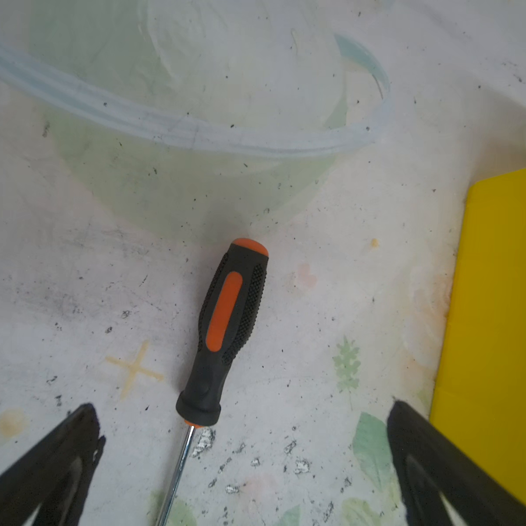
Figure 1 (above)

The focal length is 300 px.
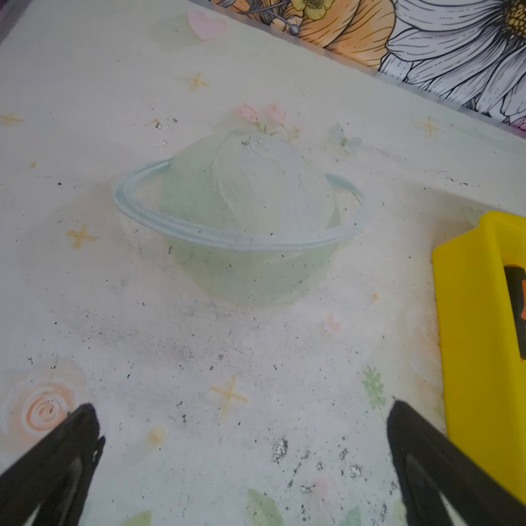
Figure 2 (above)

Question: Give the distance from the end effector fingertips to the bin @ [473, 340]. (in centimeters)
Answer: 27.7 centimeters

